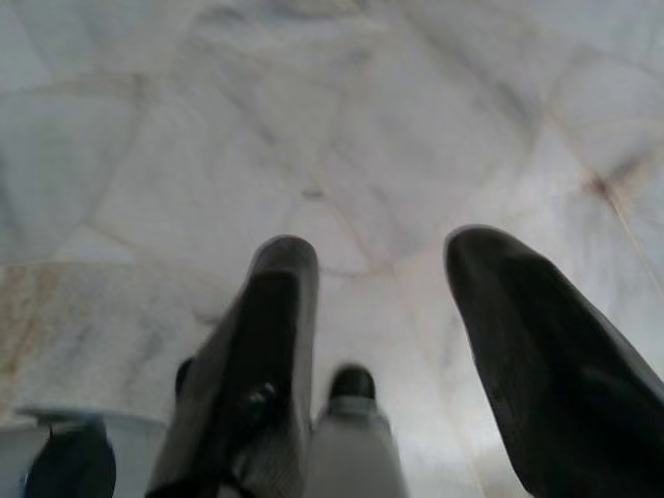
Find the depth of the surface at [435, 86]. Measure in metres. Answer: roughly 0.722 m
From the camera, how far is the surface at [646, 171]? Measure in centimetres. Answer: roughly 68.5 cm
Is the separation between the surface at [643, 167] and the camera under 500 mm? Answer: no
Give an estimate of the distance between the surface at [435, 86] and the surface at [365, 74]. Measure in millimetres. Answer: roughly 123 mm
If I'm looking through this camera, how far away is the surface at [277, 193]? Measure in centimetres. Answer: roughly 70.3 cm
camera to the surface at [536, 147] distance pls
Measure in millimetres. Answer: roughly 696 mm
